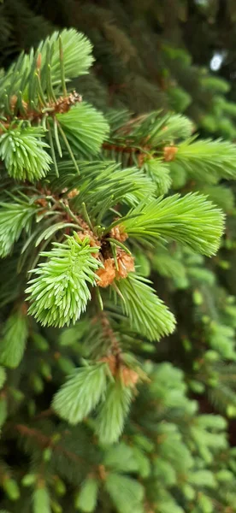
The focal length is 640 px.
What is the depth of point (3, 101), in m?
0.327
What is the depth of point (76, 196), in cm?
32.0
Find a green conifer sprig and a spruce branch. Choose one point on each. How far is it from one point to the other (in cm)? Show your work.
Green conifer sprig: pixel (178, 221), depth ≈ 28.6 cm
Spruce branch: pixel (62, 282), depth ≈ 26.1 cm
Offset in the image plane ≈ 5.6 cm
Depth offset = 28.6 - 26.1 = 2.5 cm
Distance = sqrt(offset in the image plane^2 + depth offset^2) = sqrt(5.6^2 + 2.5^2) = 6.1 cm
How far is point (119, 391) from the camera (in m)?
0.383
